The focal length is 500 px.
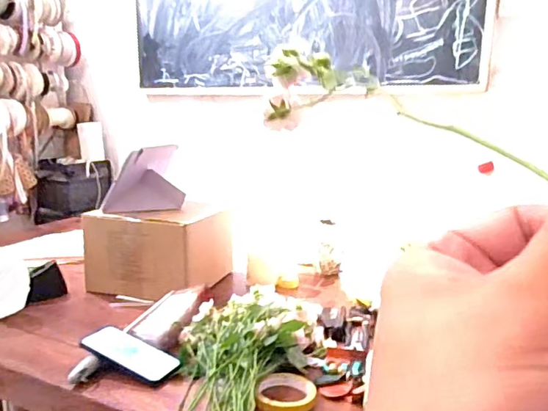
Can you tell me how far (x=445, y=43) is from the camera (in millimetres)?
1675

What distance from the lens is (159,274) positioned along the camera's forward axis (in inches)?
43.63

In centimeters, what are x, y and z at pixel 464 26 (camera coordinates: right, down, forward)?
(63.0, -59.4, 164.5)

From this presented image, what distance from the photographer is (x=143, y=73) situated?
233.1 cm

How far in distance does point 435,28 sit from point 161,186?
1085 mm

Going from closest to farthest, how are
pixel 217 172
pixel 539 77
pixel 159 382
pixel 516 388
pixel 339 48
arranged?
pixel 516 388 → pixel 159 382 → pixel 217 172 → pixel 539 77 → pixel 339 48

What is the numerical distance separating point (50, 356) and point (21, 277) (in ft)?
0.862

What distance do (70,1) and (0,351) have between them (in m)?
2.071

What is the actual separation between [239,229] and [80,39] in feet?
5.591

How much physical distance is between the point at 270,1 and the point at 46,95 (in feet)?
3.802

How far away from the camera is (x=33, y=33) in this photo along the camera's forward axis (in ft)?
7.478

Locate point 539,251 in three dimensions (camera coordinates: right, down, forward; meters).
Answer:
(0.075, 0.013, 0.141)

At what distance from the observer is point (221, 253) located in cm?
126.4

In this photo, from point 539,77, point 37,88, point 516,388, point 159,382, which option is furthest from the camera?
point 37,88

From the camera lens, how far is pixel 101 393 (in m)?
0.775

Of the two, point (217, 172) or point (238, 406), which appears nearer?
point (238, 406)

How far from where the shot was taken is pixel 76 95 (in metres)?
2.494

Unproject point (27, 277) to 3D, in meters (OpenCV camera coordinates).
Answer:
(-0.531, 0.154, 1.072)

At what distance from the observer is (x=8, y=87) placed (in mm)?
2177

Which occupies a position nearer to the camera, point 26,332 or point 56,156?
point 26,332

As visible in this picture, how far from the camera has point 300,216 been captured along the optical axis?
53.32 inches

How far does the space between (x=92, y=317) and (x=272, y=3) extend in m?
1.429

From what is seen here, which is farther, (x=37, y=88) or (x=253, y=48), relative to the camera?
(x=37, y=88)
